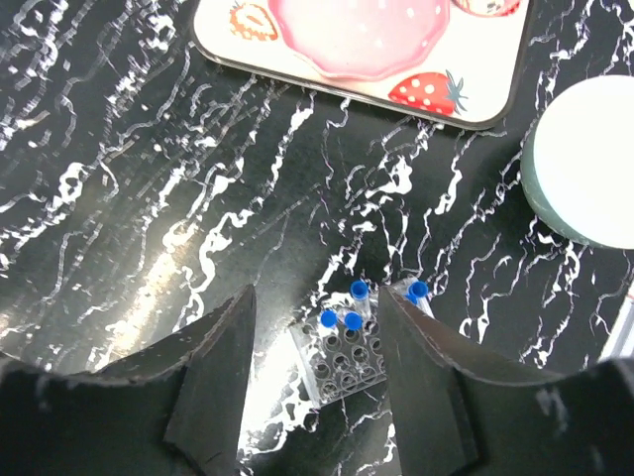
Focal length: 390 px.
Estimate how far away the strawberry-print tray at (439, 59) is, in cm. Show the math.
Actual span ≈ 31.3 cm
Edges: (223, 64), (518, 64)
Apparent span = 518 - 223 = 295 px
Depth = focal length * actual span / apparent span = 390 * 31.3 / 295 = 41.4 cm
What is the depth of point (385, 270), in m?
0.395
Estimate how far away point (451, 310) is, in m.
0.389
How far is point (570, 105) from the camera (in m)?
0.342
